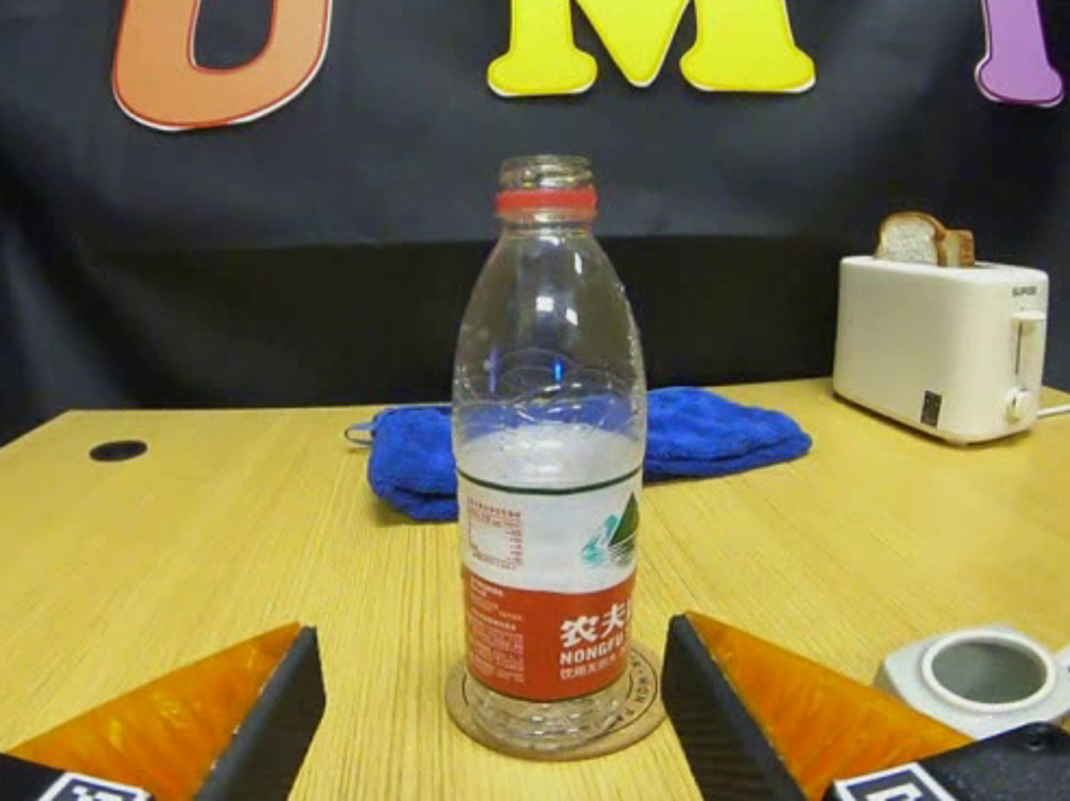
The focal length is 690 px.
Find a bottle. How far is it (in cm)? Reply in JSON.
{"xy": [550, 404], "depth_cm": 19.7}
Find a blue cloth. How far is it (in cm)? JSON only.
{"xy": [712, 437], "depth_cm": 50.1}
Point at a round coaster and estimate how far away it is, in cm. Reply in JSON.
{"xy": [637, 723], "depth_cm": 21.9}
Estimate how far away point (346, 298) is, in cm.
67.0
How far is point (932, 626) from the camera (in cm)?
25.7
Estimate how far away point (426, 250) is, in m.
0.661
